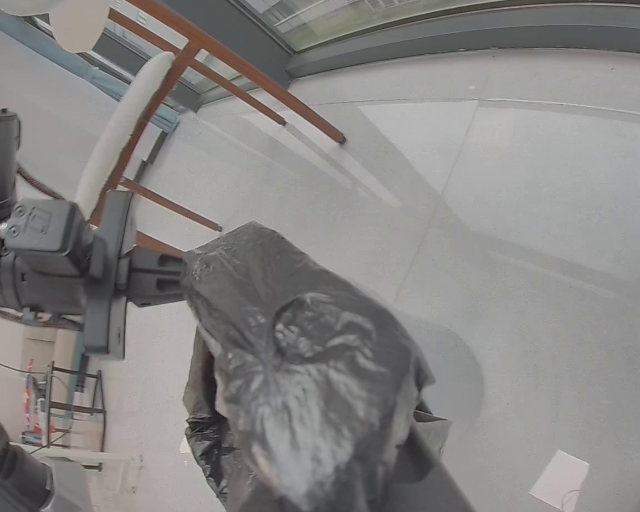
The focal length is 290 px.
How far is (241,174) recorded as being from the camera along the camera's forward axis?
989mm

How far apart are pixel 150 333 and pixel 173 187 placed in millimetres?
875

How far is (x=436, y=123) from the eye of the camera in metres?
0.478

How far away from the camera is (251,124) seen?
108.5 cm

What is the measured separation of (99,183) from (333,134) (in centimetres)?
48.2

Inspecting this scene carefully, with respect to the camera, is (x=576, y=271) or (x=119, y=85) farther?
(x=119, y=85)

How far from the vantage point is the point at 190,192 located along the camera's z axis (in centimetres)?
136.2

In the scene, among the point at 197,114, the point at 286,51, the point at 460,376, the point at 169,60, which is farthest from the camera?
the point at 197,114

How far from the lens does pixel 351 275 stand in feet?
1.737

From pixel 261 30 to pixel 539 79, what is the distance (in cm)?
87.3

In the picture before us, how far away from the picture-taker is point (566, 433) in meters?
0.235

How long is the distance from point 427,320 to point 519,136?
0.324 meters

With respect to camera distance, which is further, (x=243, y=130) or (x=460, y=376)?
(x=243, y=130)

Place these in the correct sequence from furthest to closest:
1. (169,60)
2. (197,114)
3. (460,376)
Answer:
1. (197,114)
2. (169,60)
3. (460,376)

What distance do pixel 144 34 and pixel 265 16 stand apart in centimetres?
42.8

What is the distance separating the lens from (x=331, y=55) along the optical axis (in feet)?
2.414

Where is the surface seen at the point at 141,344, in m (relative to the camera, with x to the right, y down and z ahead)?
(-0.908, 0.460, 1.332)

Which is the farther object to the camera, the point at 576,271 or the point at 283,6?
the point at 283,6

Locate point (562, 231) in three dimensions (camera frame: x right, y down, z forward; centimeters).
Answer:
(31.4, -2.4, 29.6)

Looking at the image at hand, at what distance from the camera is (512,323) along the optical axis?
0.320 meters

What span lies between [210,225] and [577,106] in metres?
1.008

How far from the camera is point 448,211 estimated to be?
1.394 feet

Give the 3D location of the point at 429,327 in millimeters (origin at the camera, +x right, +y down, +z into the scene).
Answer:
(158, 107, 402)
